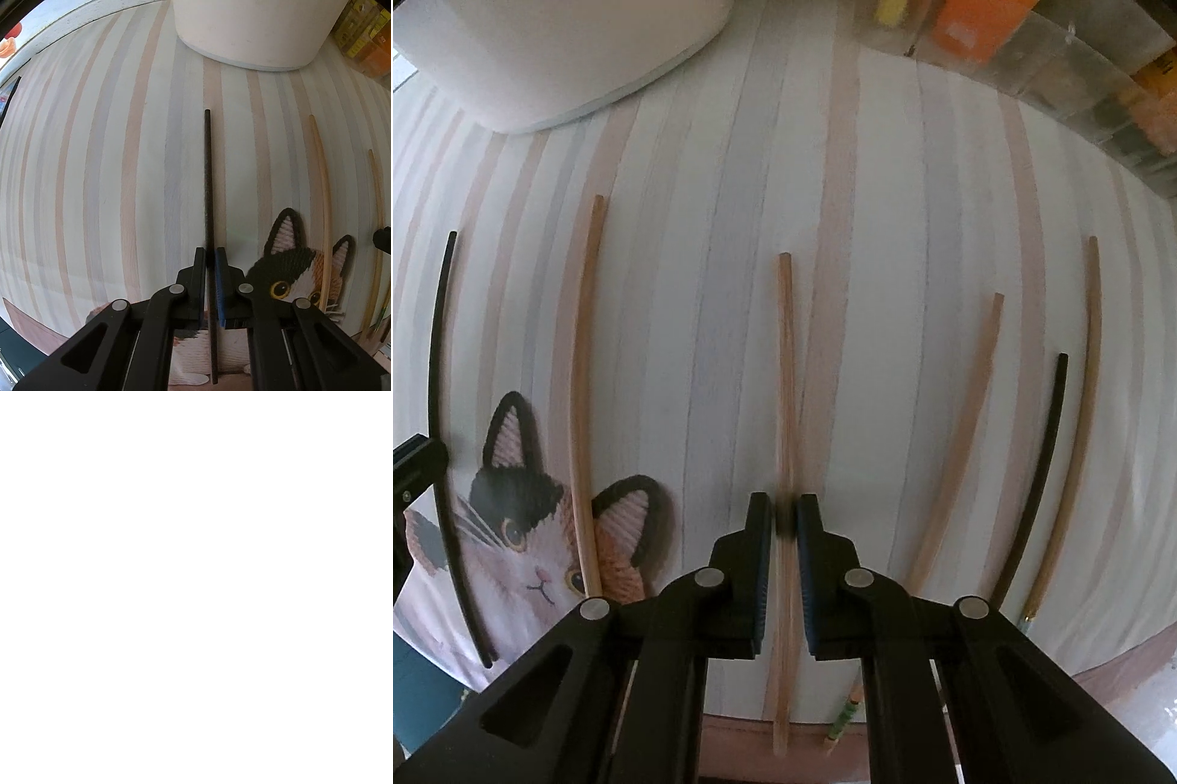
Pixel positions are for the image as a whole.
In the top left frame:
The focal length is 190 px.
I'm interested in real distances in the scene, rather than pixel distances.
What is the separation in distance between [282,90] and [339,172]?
96mm

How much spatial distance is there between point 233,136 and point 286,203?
0.071 metres

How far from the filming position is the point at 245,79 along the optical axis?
0.481 feet

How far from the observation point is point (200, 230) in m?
0.144

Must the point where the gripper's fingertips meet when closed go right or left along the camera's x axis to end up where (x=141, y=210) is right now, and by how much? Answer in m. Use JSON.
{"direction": "left", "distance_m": 0.053}

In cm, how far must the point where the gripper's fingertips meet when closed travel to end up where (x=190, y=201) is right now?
4.2

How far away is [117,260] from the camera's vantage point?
0.484 ft

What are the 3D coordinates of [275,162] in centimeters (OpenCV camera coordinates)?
(6.7, -2.8, 14.3)

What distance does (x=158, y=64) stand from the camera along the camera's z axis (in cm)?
15.2

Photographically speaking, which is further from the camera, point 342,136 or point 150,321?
point 342,136

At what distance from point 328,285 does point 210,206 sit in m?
0.127

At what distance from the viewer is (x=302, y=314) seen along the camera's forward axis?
5.2 cm

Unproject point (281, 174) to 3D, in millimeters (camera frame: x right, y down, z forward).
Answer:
(72, -18, 141)

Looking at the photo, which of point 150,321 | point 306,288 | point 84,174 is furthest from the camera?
point 84,174

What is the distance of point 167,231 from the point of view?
5.75 inches

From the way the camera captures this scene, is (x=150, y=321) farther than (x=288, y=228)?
No

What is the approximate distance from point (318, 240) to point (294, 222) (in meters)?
0.032

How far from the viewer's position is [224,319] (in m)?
0.062

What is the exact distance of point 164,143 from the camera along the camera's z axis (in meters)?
0.148

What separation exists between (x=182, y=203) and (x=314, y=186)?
0.115m

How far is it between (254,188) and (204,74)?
0.385 feet

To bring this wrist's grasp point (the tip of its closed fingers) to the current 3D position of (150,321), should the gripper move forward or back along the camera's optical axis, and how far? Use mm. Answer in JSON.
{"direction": "back", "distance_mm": 75}

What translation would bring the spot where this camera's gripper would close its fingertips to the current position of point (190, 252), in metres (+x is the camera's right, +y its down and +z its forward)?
(-0.013, 0.005, 0.016)

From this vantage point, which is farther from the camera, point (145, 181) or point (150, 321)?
point (145, 181)

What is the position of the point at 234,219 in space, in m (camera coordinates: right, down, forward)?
(0.030, 0.019, 0.141)

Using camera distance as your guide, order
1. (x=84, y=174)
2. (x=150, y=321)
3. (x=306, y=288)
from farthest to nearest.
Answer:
(x=84, y=174) > (x=306, y=288) > (x=150, y=321)

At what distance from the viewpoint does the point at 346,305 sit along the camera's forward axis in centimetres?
12.3
